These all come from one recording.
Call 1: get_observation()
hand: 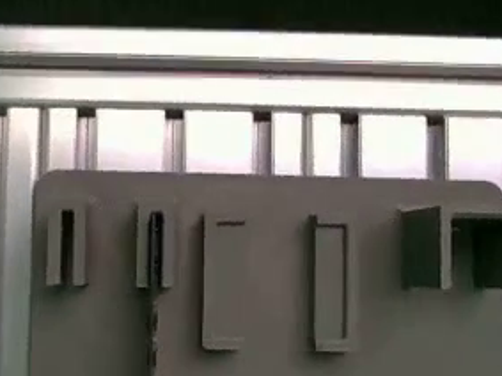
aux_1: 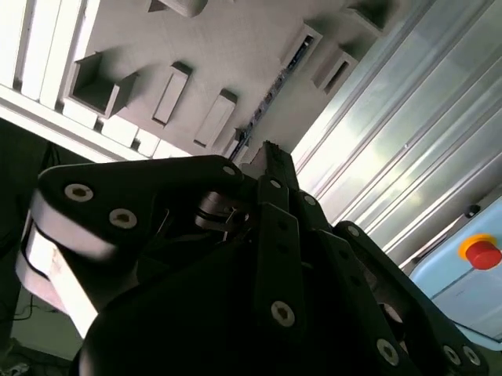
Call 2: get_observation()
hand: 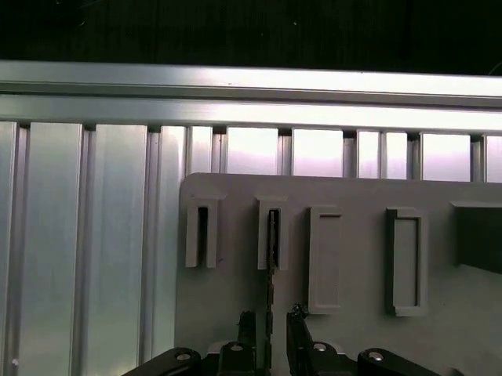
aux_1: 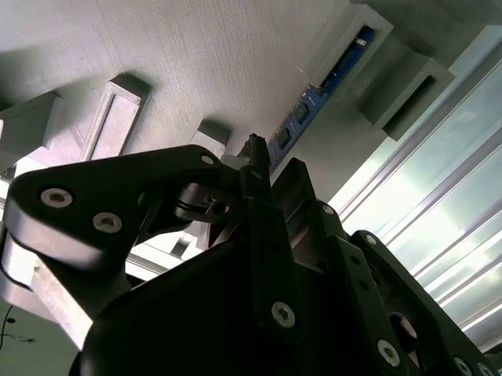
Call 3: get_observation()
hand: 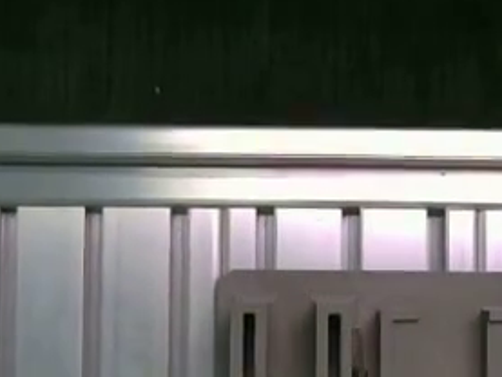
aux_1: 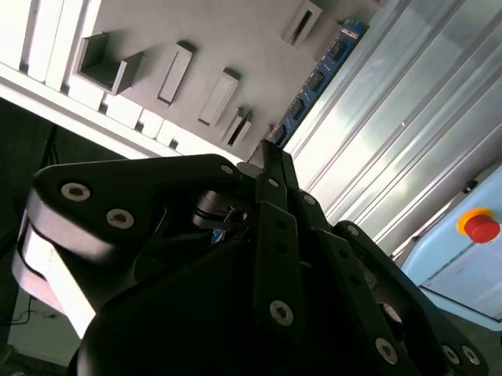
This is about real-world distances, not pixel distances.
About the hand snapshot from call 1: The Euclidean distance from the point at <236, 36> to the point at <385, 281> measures 12.8 centimeters.
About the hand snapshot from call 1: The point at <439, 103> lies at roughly 33.8 centimeters from the camera.
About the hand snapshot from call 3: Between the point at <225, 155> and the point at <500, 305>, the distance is 14.4 centimeters.
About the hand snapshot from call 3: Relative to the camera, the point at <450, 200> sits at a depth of 33.0 centimeters.
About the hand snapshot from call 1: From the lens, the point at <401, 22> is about 121.2 centimeters away.
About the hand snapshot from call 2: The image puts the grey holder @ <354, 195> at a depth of 18.0 centimeters.
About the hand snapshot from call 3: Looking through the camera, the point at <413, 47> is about 117.3 centimeters away.
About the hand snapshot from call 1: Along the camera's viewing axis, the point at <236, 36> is 32.5 centimeters out.
